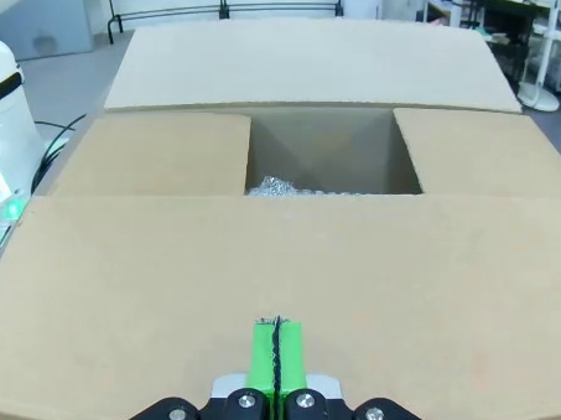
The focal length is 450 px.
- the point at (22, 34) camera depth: 3258 mm
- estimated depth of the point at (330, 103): 333 mm
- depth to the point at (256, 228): 209 mm
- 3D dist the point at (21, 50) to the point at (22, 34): 157 mm
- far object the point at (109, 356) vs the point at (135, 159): the point at (135, 159)
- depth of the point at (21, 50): 3347 mm
